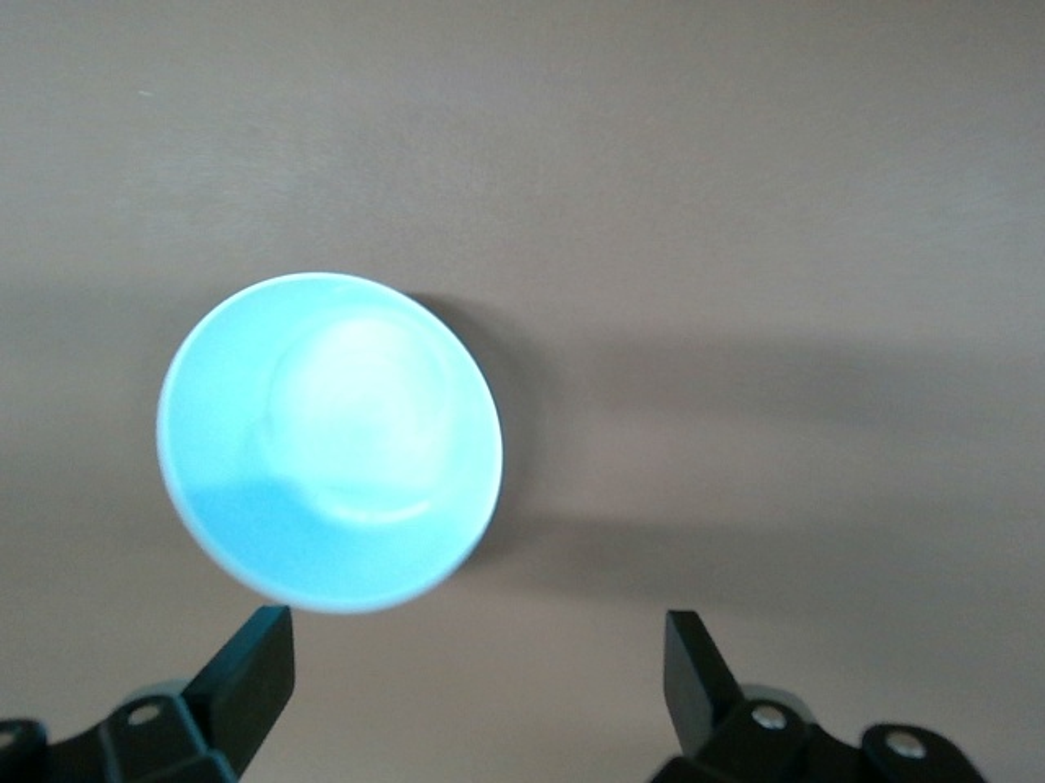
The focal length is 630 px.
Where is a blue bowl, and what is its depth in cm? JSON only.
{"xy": [329, 433], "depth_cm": 26.4}
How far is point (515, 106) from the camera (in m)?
0.242
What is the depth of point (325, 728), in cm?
29.4
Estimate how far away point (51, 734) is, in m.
0.305
